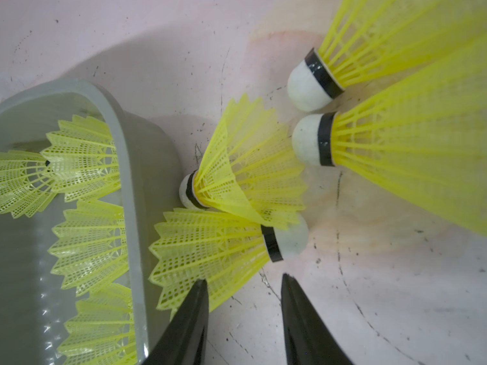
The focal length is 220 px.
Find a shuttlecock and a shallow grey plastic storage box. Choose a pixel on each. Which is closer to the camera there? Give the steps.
Shuttlecock: pixel (18, 182), depth ≈ 19.8 cm
Shallow grey plastic storage box: pixel (18, 305), depth ≈ 23.9 cm
Compare the depths: 19.8 < 23.9
Closer to the camera: shuttlecock
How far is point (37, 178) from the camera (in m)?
0.202
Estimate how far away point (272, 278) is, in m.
0.141
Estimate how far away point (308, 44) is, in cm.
12.9
